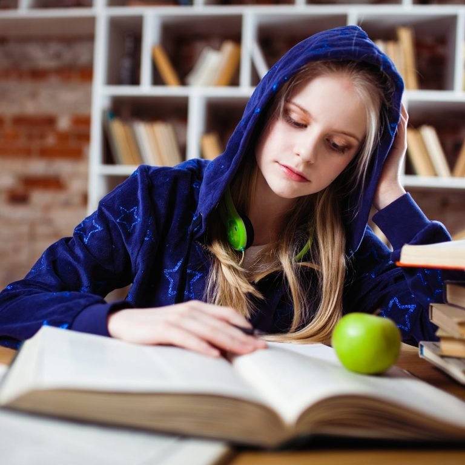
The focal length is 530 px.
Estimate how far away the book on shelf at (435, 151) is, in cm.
252.9
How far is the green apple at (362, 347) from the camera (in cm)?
62.8
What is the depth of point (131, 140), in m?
2.762
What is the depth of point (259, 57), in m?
2.641
